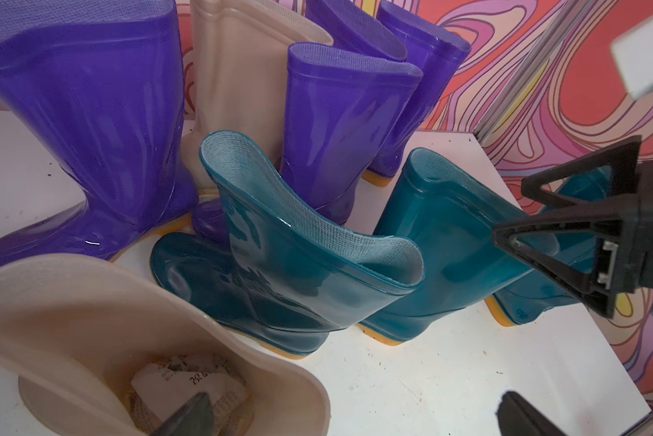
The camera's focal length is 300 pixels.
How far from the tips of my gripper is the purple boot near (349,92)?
29.7 centimeters

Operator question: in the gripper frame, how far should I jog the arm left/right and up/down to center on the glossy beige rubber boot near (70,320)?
left: 15.8 centimeters and down: 2.3 centimeters

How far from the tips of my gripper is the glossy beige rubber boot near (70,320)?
17.3 centimeters

